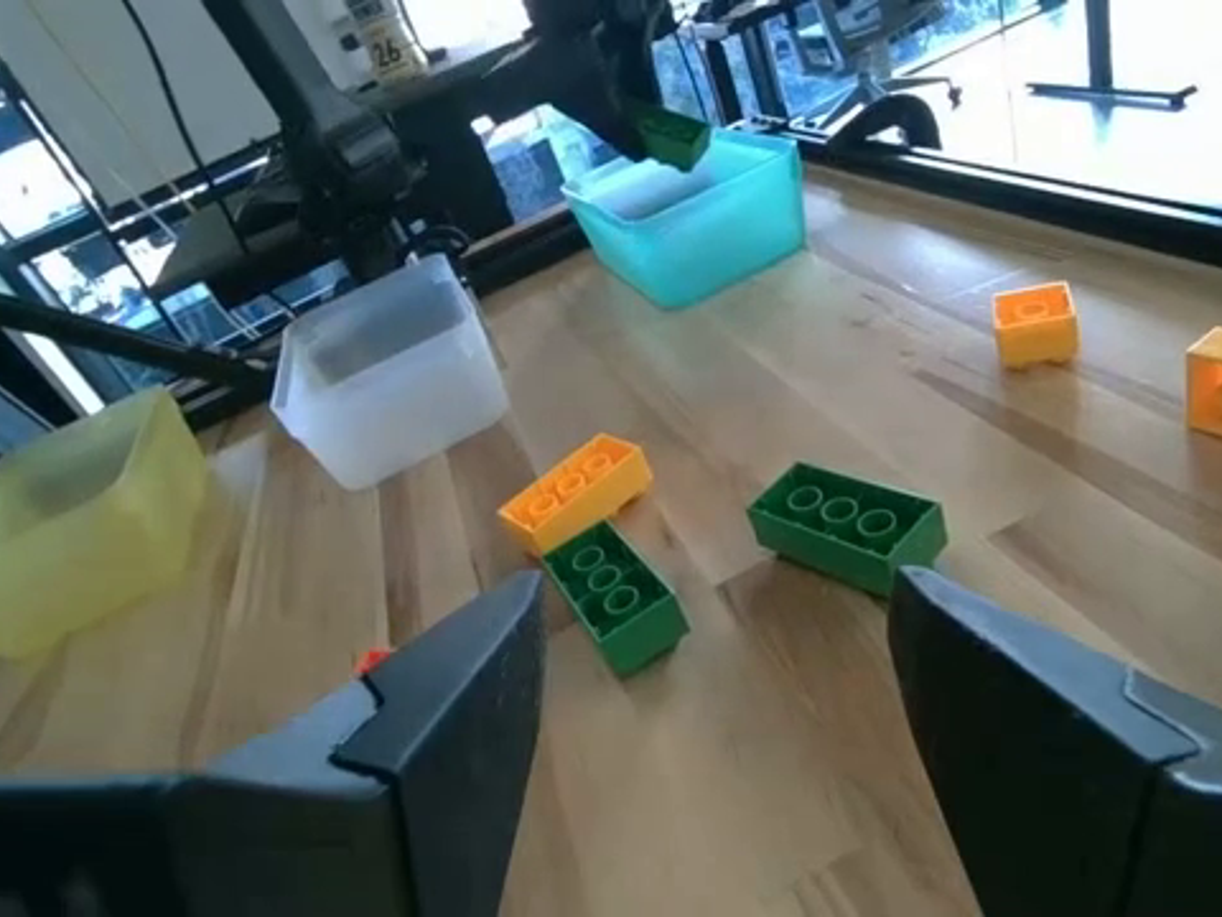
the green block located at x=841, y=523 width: 0.036 m
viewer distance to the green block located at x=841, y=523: 0.292 m
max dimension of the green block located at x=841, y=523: 0.066 m
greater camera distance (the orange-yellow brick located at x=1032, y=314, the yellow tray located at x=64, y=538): The yellow tray
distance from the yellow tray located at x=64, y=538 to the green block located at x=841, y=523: 0.412 m
